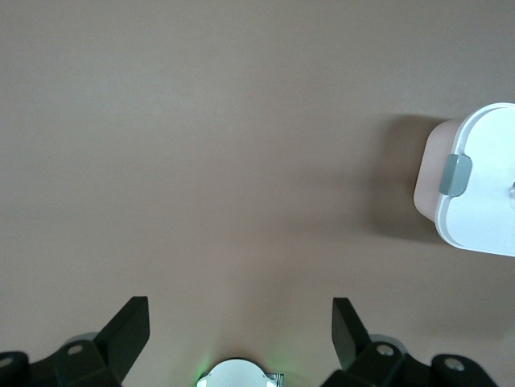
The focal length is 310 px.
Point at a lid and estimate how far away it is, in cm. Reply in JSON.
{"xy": [475, 218], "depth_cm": 50.3}
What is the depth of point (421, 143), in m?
0.63
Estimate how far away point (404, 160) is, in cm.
63.6
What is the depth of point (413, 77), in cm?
60.2
